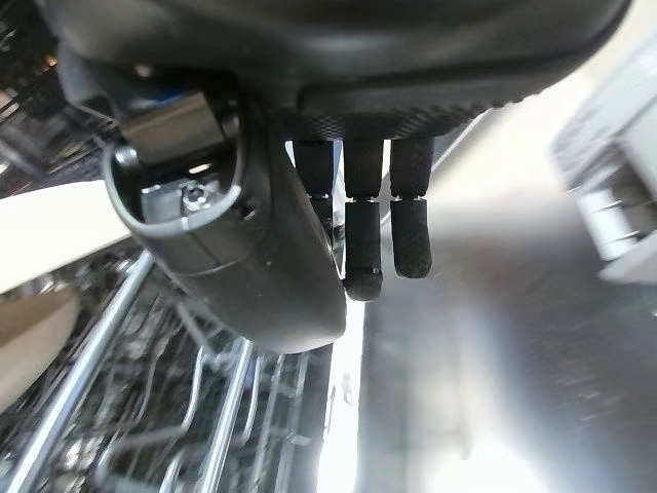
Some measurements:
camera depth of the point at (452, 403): 25.3cm
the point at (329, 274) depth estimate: 8.2cm
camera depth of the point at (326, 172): 12.9cm
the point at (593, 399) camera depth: 17.1cm
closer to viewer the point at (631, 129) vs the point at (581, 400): the point at (631, 129)
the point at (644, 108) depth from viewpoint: 14.2cm
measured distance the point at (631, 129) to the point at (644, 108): 1.0cm
